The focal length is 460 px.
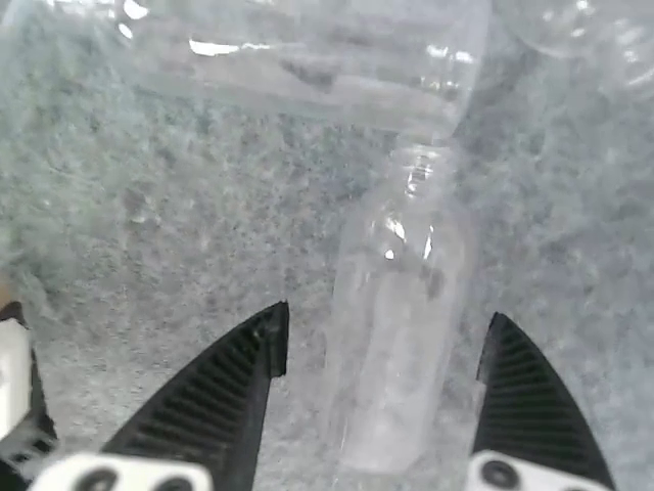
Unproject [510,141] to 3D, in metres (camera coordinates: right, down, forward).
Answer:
(0.058, -0.035, 0.154)

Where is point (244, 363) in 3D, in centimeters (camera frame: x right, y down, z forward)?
(-2.1, 2.7, 10.5)

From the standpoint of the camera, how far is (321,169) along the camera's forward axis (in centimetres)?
16.2

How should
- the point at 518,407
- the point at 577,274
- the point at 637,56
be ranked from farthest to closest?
1. the point at 577,274
2. the point at 637,56
3. the point at 518,407

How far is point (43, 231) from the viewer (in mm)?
178

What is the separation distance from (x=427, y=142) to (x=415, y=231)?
3.3cm

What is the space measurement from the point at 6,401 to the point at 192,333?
79 mm

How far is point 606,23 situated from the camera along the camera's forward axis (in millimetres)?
138

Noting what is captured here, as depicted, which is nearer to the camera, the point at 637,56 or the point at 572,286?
the point at 637,56

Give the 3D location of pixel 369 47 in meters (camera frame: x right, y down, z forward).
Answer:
(0.010, -0.062, 0.145)

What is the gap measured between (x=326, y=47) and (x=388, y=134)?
1.33 inches

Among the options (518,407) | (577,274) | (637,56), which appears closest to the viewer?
(518,407)

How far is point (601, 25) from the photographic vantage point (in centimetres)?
13.8

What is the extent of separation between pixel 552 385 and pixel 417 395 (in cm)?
11.2

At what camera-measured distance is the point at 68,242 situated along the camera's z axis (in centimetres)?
17.9

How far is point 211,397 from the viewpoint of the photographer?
0.10m

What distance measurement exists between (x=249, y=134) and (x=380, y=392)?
0.401 feet

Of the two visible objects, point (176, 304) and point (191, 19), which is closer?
point (191, 19)

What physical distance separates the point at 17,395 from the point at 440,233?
188 mm

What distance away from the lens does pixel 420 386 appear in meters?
0.20

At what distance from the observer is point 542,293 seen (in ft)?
0.58

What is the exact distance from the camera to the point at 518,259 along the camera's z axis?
172 mm

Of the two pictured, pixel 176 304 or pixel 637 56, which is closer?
pixel 637 56
